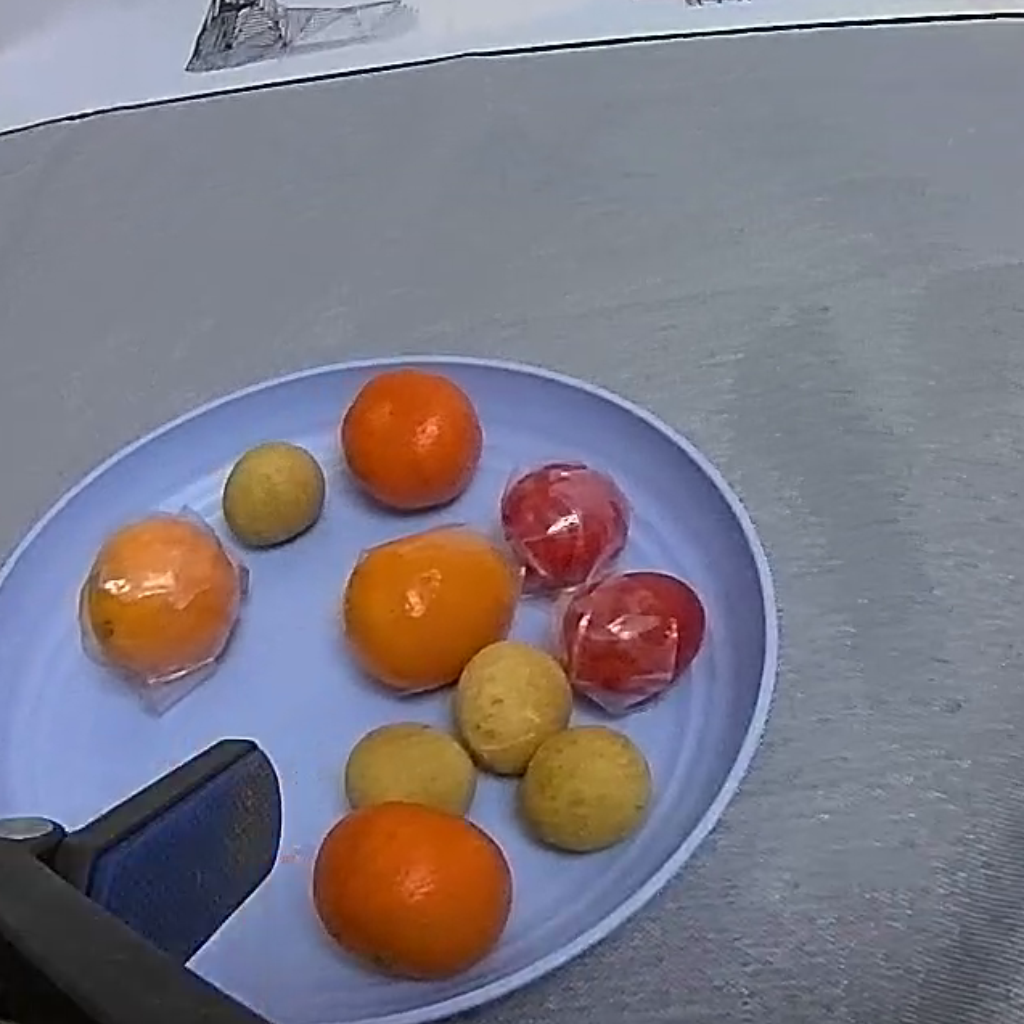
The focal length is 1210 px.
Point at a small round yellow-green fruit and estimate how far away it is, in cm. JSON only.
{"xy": [589, 786], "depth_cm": 23.7}
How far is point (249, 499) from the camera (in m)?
0.309
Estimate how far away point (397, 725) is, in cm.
25.1
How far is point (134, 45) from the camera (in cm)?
58.9
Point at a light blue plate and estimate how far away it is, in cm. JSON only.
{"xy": [53, 735], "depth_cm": 27.1}
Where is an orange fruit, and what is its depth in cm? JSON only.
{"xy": [410, 888], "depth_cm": 20.7}
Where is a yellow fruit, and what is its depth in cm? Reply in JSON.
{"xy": [402, 764], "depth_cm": 24.2}
